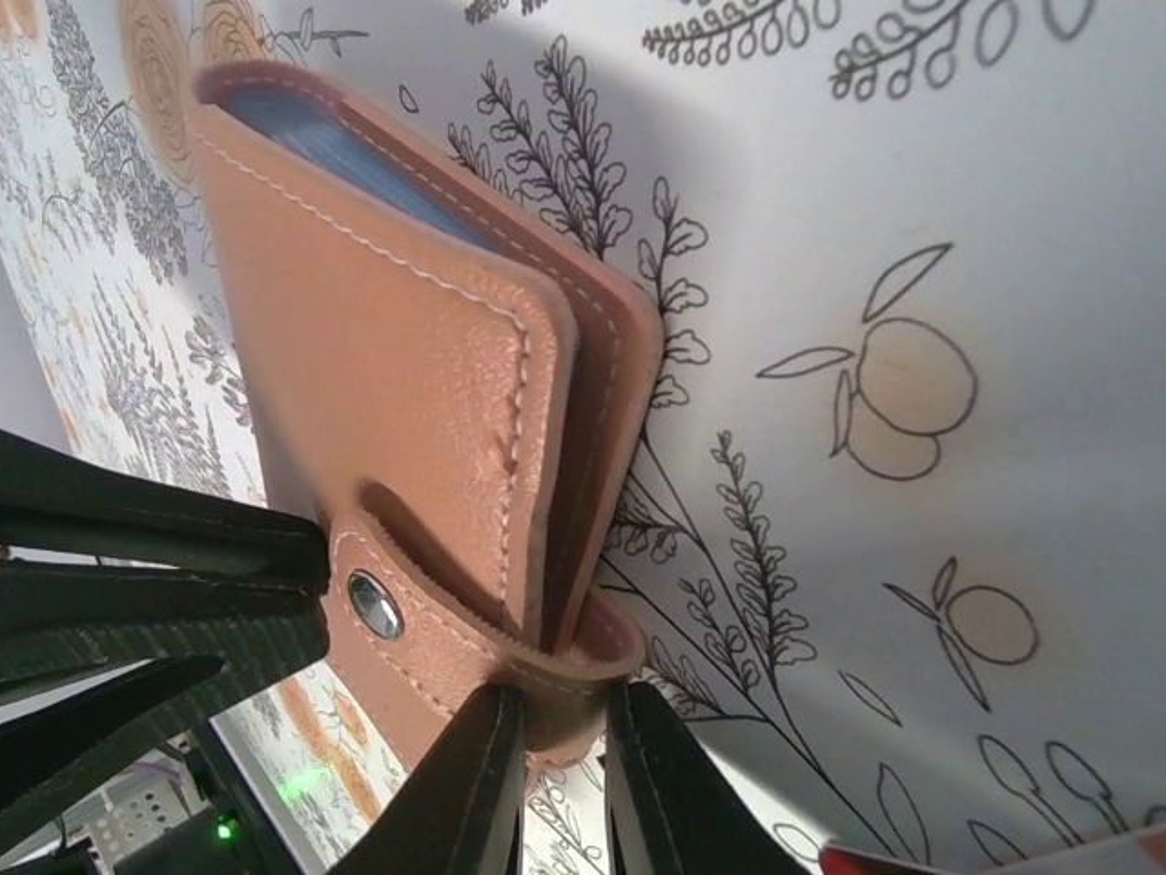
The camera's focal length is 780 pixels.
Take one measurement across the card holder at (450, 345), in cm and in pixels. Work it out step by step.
True size ≈ 7.9 cm
Edge pixels: (403, 128), (540, 766)
Size in the image = sqrt((540 - 403)^2 + (766 - 128)^2) = 653 px
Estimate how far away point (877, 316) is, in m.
0.059
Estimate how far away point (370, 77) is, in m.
0.099
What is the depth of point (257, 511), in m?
0.127
